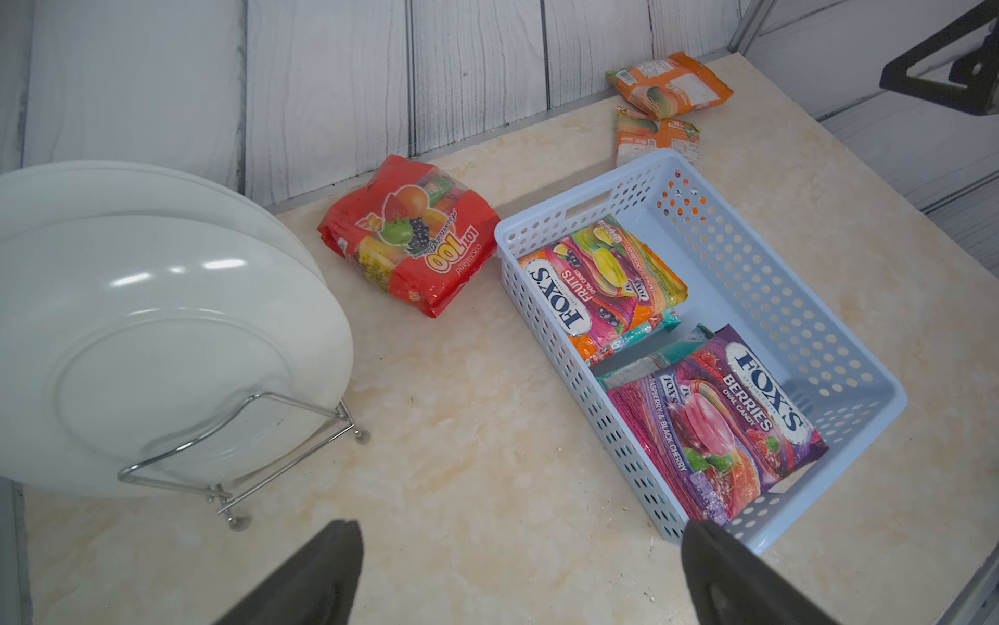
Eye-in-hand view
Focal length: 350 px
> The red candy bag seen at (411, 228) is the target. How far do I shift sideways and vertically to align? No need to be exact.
Left by 11 cm, up by 1 cm.
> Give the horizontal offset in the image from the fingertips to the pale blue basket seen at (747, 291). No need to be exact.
Right by 27 cm.
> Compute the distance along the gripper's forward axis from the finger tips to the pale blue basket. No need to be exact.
31 cm.
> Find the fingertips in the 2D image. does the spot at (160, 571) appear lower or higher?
Lower.
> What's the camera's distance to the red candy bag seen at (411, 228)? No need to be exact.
37 cm.
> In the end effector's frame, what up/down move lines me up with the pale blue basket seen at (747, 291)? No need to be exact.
Down by 5 cm.
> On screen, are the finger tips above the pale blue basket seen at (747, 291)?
No.
